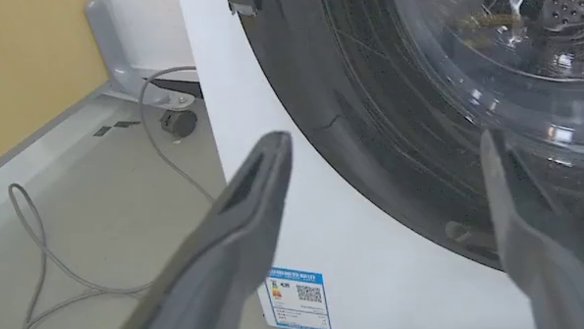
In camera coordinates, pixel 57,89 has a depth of 98.7 cm.
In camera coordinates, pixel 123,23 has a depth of 107.3 cm.
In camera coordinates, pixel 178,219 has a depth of 84.6 cm.
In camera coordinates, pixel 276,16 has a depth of 31.2 cm.
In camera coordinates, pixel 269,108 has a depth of 39.8 cm.
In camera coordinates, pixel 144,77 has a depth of 112.7 cm.
